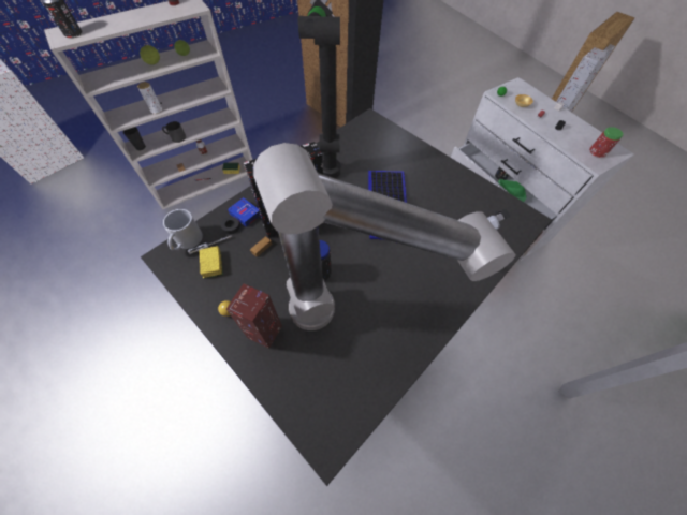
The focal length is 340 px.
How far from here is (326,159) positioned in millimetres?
1175

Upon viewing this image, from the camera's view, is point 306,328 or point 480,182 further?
point 480,182

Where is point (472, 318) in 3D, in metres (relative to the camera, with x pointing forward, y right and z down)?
(1.707, 0.656, 0.307)

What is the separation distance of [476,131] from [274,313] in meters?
1.47

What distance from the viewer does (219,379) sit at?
5.040ft

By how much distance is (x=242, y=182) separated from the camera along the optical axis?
2157 mm

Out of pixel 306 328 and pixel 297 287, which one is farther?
pixel 306 328

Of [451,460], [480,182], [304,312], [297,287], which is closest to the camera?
[297,287]

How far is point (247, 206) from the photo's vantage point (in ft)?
3.70

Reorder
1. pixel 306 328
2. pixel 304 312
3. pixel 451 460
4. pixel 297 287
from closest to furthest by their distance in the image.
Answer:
pixel 297 287, pixel 304 312, pixel 306 328, pixel 451 460

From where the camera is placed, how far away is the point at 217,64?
5.583 feet

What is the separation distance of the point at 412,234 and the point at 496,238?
0.593 ft

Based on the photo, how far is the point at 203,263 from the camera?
100.7cm

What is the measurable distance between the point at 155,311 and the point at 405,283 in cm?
134.0

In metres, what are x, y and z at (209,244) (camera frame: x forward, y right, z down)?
(1.067, -0.424, -0.043)

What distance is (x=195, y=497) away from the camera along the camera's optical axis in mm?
1309

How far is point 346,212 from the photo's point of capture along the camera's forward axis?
0.54 metres

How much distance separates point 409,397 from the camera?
59.37 inches

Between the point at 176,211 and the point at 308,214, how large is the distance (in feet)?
2.27

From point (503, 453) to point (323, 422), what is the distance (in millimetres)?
1011

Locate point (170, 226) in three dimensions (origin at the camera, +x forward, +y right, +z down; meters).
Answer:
(1.043, -0.537, -0.095)

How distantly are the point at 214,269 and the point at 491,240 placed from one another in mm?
755
